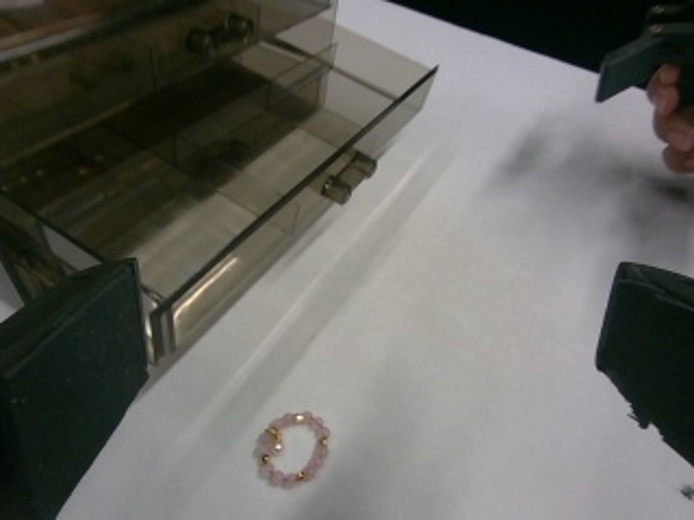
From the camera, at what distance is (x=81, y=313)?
68mm

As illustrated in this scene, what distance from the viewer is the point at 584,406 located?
0.209 metres

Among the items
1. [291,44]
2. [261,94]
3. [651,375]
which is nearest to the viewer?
[651,375]

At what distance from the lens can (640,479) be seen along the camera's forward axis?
0.191 m

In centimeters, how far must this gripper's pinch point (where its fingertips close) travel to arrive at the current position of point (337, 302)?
11.0

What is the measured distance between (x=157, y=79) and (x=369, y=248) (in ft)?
0.423

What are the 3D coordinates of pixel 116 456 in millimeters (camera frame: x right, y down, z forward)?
(-80, 68, 158)

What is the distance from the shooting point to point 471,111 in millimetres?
377

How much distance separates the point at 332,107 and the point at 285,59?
61 millimetres

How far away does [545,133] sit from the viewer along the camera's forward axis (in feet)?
1.223

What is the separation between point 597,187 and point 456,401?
8.47 inches

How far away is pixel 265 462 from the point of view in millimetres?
165

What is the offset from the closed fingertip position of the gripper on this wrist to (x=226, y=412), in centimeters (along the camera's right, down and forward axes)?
(-5.1, 5.2, 6.3)

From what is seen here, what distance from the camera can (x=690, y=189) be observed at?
0.353m

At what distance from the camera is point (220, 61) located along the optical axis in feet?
0.733

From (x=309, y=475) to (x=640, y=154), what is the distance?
35.8 cm

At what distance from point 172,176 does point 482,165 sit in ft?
0.679

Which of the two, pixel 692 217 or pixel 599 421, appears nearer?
pixel 599 421

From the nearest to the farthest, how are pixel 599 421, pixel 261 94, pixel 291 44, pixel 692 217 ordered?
pixel 599 421 → pixel 261 94 → pixel 291 44 → pixel 692 217

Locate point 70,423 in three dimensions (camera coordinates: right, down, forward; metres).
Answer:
(-0.040, 0.023, 0.065)

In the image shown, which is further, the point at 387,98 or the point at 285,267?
the point at 387,98

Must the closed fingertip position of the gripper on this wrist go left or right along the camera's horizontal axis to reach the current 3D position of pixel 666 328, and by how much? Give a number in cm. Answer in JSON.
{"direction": "right", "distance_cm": 4.4}

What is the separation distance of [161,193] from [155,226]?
1.9 cm

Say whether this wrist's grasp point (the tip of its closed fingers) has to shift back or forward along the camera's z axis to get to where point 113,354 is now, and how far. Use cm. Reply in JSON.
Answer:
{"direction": "back", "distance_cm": 3.7}

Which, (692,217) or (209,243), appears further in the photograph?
(692,217)

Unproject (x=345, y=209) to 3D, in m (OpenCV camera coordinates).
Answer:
(-0.001, -0.029, 0.270)

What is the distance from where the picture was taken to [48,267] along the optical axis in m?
0.156
